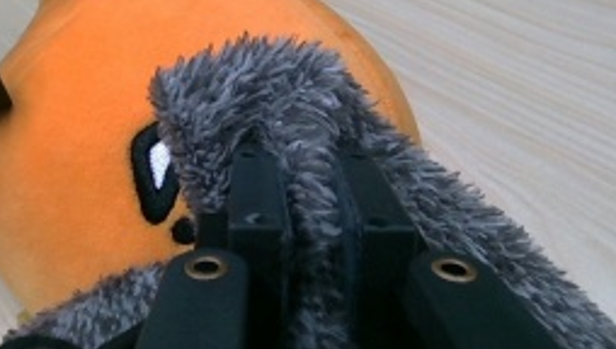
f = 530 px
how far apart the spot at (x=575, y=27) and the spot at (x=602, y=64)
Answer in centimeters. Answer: approx. 3.1 cm
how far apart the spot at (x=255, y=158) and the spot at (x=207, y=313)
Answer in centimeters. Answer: approx. 3.9 cm
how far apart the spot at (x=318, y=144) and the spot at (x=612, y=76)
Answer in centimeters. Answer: approx. 21.0 cm
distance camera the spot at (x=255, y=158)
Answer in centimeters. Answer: approx. 9.4 cm
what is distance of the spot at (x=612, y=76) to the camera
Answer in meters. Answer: approx. 0.256 m
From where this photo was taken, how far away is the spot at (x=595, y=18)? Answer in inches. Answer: approx. 11.3 in
